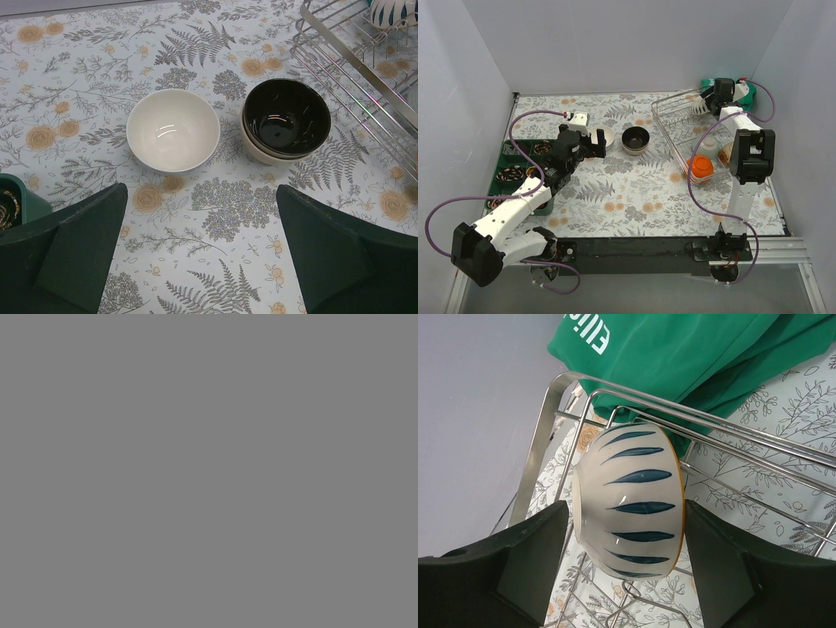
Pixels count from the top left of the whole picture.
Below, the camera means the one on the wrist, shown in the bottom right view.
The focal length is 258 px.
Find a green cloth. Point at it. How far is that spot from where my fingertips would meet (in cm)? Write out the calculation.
Where the fingertips would meet: pixel (625, 507), depth ≈ 14.9 cm
Green cloth: pixel (692, 353), depth ≈ 16.0 cm
Forward = object depth - fingertip depth = 16.0 - 14.9 = 1.1 cm
Right of the fingertips ≈ 4.2 cm
Down from the fingertips ≈ -9.5 cm
Straight-line distance = √(forward² + right² + down²) = √(1.1² + 4.2² + (-9.5)²) = 10.4 cm
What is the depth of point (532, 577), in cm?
9.5
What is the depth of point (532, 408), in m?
0.32
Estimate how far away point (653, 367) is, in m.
0.18
